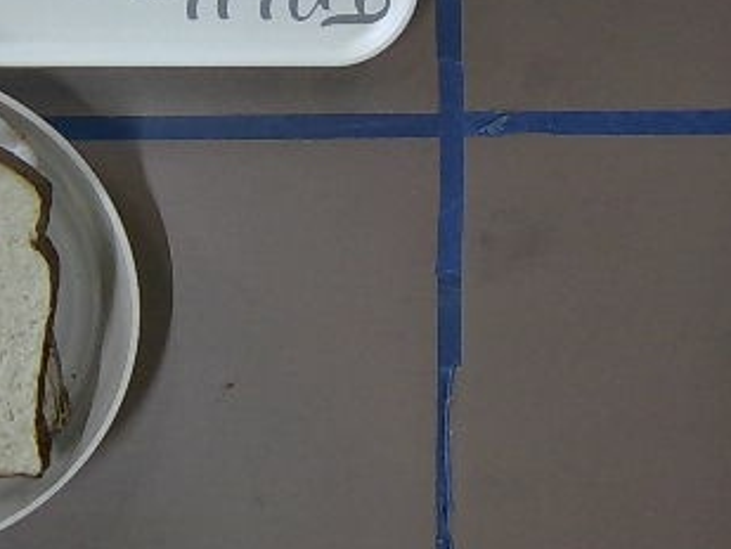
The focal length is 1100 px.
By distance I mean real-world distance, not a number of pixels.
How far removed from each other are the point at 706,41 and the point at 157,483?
0.295 meters

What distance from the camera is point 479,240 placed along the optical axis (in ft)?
1.481

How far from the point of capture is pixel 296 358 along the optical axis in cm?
46.7

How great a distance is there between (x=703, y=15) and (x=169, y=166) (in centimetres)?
22.4

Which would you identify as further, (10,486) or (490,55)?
(10,486)

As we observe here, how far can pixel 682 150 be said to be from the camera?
0.439m

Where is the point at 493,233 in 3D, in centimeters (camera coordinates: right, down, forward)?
(5.3, -1.7, 45.0)

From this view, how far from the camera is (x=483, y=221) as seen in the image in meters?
0.449

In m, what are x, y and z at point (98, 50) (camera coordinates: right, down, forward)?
(-0.106, -0.089, 0.440)

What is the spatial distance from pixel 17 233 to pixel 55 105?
0.200 ft

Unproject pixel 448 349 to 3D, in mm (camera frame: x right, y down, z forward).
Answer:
(35, 31, 462)

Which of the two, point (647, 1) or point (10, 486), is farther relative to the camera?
point (10, 486)

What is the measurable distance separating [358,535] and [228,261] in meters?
0.132

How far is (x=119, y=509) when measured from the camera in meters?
0.487

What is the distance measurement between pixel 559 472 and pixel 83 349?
0.208 m

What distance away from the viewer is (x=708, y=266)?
1.471 ft

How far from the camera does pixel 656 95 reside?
17.11 inches

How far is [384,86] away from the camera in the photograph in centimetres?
44.0

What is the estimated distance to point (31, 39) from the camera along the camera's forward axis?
44.3cm
